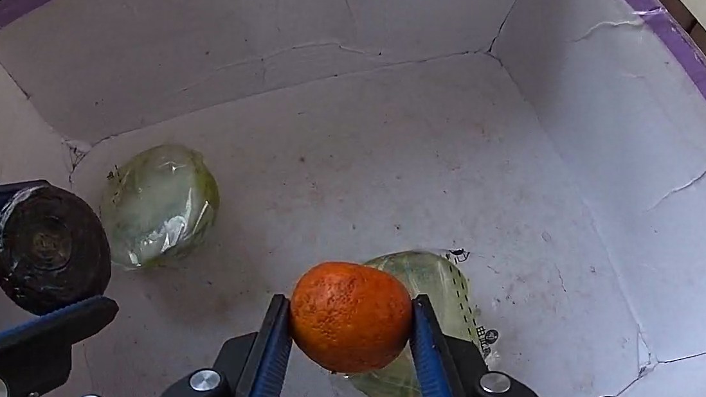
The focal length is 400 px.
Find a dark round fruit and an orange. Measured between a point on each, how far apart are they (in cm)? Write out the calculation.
Dark round fruit: at (49, 243), depth ≈ 8.6 cm
Orange: at (349, 313), depth ≈ 10.3 cm
Difference across the image ≈ 8.5 cm
Depth difference = 10.3 − 8.6 = 1.7 cm
Distance = √(difference across the image² + depth difference²) = √(8.5² + 1.7²) = 8.7 cm
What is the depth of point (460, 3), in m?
0.204
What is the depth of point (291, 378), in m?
0.163
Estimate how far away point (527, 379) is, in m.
0.170
